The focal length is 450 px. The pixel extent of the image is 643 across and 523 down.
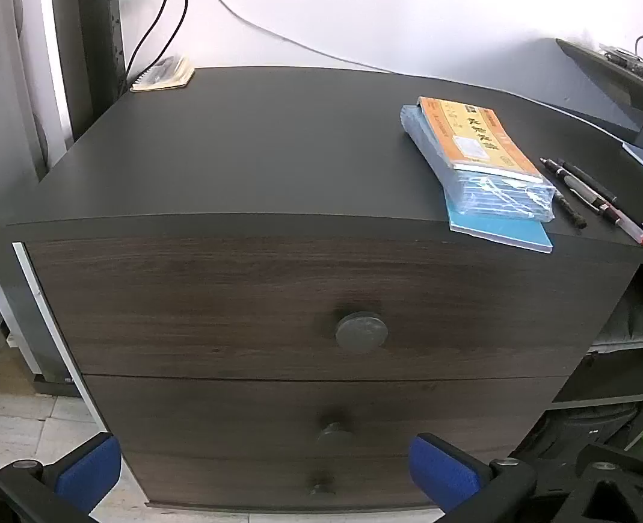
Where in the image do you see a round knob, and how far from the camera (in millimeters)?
(361, 331), 395 millimeters

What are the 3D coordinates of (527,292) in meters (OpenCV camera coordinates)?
(0.191, 0.023, 0.384)

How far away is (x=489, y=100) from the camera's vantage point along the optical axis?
2.113 feet

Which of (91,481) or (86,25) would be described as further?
(86,25)

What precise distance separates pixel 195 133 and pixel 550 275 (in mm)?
370

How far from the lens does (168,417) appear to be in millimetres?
488

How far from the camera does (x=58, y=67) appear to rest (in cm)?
49.3

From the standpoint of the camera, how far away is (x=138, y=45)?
629mm

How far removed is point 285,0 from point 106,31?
0.898 ft

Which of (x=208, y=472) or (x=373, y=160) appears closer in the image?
(x=373, y=160)

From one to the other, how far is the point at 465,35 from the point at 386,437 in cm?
63.5

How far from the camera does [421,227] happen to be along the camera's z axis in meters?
0.336

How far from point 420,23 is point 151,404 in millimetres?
686

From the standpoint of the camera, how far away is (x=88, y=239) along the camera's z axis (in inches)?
12.90

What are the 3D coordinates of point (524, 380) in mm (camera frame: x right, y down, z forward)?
(238, 127, 466)

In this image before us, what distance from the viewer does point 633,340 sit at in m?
0.574

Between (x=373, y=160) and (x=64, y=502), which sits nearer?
(x=64, y=502)

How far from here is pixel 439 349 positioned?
1.411 ft
